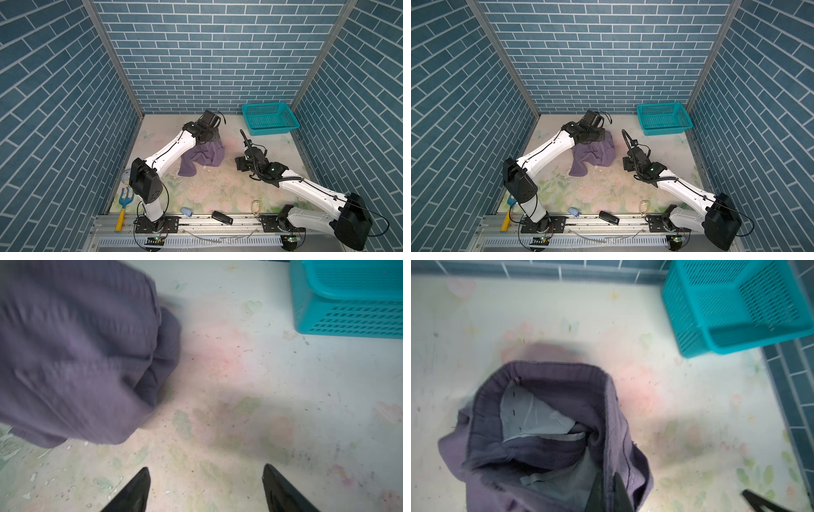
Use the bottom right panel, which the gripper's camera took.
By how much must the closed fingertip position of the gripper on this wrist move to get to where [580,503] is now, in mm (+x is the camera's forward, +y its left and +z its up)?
(85, 34, -77)

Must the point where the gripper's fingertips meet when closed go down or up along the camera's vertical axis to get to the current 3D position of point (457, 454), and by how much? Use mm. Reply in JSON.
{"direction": "down", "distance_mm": 22}

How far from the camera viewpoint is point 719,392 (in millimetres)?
399

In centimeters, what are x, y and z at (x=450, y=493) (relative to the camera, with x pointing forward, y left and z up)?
(23.6, 26.6, -15.6)

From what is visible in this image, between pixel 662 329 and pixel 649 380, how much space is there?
14.8 centimetres

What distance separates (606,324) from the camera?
0.354 m

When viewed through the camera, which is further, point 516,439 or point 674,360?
point 674,360

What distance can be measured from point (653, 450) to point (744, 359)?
415 mm

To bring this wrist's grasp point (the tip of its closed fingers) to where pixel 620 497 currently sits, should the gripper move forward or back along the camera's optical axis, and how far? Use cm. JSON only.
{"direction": "back", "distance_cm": 2.4}

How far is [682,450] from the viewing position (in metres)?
0.342

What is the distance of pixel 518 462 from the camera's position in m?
0.202

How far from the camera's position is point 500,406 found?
21.4cm

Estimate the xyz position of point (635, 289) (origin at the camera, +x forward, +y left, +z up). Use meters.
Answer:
(0.395, -0.076, 0.277)

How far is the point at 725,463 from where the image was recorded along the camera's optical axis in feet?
1.193

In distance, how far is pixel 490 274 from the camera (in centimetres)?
31.6

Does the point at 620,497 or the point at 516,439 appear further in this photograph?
the point at 516,439

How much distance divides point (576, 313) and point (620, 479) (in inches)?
13.97

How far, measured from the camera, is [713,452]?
0.362m

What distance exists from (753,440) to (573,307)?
1.942 feet

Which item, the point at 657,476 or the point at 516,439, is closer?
the point at 516,439

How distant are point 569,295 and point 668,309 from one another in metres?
0.262

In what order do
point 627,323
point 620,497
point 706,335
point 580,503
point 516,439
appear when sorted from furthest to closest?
point 627,323 → point 706,335 → point 516,439 → point 580,503 → point 620,497

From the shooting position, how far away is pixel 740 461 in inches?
14.81

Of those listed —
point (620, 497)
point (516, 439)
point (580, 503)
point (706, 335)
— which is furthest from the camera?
point (706, 335)

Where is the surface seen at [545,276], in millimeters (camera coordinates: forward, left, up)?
(342, 152, 267)

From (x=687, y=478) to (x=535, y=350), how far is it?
1.444 ft

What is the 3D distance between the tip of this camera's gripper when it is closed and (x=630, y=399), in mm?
248
